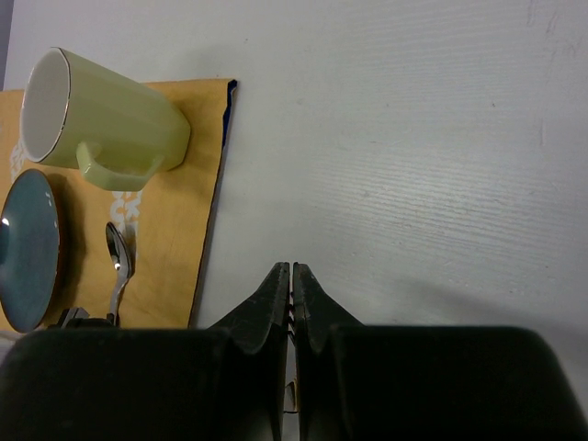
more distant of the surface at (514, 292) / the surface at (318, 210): The surface at (318, 210).
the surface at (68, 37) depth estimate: 500 millimetres.
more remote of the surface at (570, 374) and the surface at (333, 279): The surface at (333, 279).
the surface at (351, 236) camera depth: 231 millimetres.
